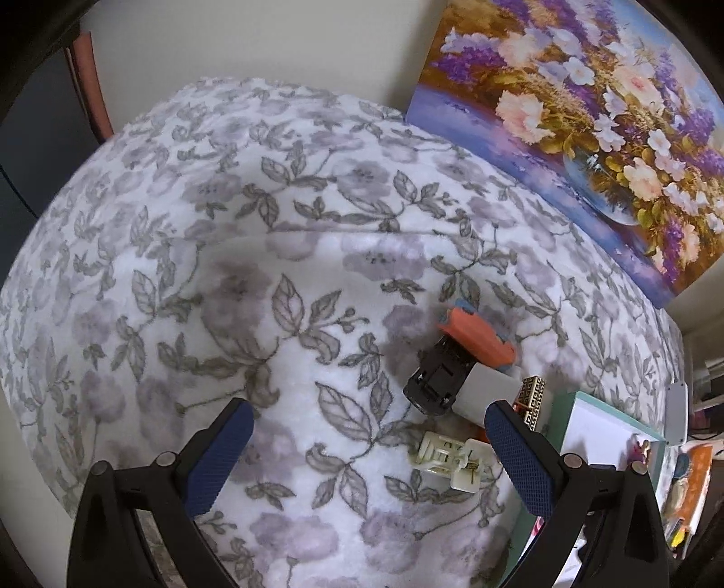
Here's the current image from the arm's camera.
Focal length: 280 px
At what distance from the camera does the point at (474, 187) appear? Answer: Approx. 30.3 centimeters
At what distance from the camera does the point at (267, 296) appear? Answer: Approx. 21.6 centimeters
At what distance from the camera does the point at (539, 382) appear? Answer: Approx. 20.6 centimeters
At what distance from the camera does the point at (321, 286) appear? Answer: Approx. 22.7 centimeters
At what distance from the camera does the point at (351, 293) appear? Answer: Approx. 22.9 centimeters
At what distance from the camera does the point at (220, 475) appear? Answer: Approx. 7.4 centimeters
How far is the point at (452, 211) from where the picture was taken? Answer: Approx. 28.1 centimeters
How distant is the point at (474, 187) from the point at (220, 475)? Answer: Approx. 36.6 centimeters
